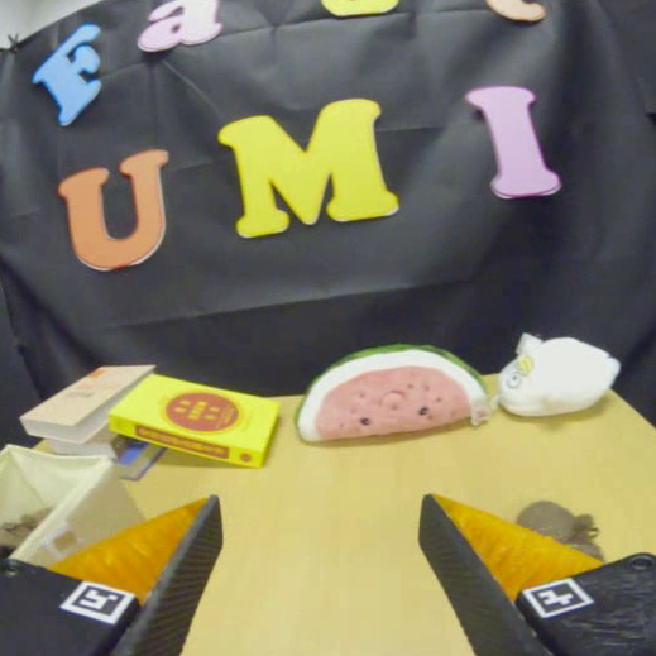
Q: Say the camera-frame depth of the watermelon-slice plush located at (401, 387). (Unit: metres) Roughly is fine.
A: 0.61m
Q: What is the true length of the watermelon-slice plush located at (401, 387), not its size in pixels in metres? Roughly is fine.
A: 0.29m
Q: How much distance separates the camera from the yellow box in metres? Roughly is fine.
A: 0.63m
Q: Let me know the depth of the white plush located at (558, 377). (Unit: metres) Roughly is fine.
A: 0.56m
